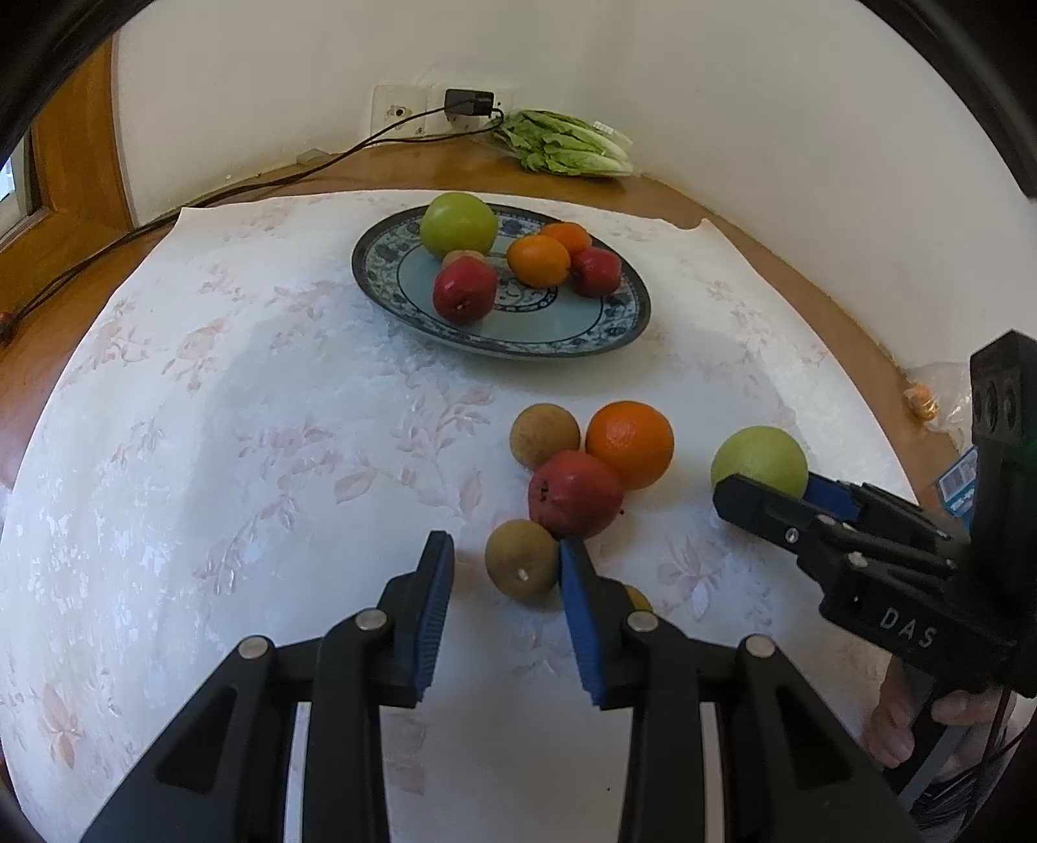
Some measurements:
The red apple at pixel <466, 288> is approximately 1 in in width.
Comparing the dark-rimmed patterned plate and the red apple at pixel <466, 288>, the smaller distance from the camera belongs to the red apple.
